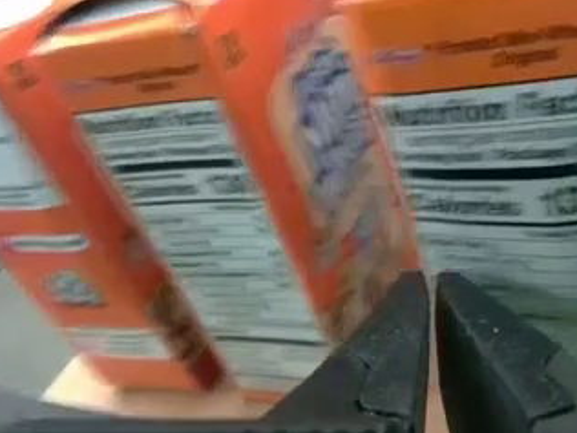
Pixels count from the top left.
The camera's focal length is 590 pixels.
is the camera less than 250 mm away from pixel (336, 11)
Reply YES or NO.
YES

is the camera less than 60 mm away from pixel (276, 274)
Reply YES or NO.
NO

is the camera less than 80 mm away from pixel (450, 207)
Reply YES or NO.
NO

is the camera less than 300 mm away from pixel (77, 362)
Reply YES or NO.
YES

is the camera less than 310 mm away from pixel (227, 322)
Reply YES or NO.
YES

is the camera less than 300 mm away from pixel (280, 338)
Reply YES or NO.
YES

